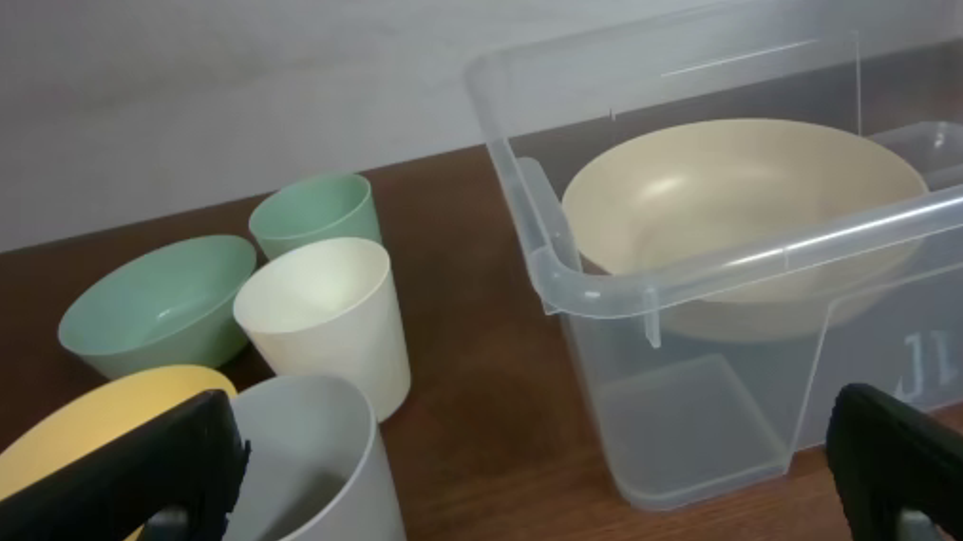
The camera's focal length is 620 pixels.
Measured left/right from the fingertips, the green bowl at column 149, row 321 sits 279 mm to the left.
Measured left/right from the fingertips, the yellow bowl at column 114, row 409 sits 219 mm to the left.
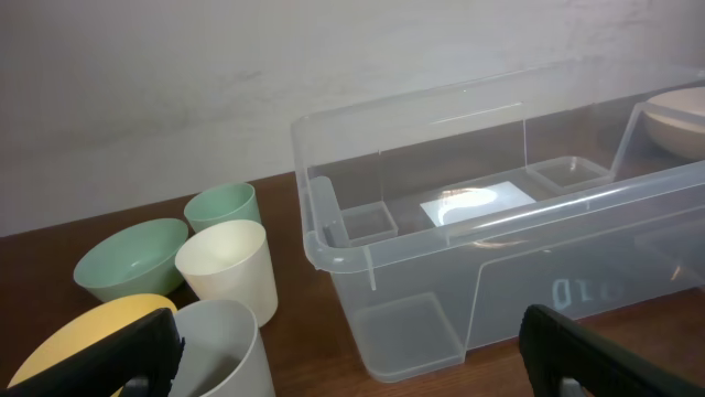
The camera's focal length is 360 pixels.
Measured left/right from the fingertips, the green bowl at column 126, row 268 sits 279 mm to the left.
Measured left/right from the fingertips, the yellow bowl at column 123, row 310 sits 204 mm to the left.
